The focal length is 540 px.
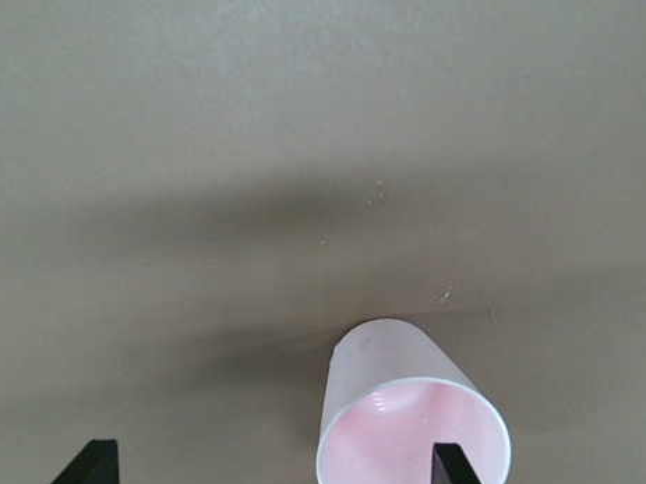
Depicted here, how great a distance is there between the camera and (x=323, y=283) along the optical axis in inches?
10.64

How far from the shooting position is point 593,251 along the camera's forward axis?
27.5 centimetres

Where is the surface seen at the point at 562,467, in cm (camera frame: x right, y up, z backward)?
(13.8, -13.1, -31.0)

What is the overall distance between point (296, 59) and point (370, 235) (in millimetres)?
89

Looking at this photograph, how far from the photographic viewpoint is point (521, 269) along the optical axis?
27.5 centimetres

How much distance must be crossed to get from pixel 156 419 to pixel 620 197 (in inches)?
10.36

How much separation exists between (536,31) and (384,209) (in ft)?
0.342

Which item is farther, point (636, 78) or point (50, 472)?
point (50, 472)

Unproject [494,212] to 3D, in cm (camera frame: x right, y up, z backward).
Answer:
(8.4, 1.4, -26.6)

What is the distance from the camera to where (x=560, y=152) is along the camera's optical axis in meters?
0.260

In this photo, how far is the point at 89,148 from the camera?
0.246m

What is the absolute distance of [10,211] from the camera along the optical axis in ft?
0.823

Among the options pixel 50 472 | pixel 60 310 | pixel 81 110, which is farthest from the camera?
pixel 50 472

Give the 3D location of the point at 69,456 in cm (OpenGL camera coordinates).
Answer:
(-13.9, -11.8, -28.8)

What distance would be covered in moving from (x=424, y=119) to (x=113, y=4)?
0.477 feet

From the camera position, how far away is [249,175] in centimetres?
25.3

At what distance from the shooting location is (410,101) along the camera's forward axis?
249mm

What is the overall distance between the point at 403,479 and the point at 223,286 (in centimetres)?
12.5

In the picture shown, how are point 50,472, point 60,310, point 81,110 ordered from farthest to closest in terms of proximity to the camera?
point 50,472 → point 60,310 → point 81,110

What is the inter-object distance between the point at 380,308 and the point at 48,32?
0.652 feet

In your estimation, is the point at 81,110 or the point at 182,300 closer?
the point at 81,110

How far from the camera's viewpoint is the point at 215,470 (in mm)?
296
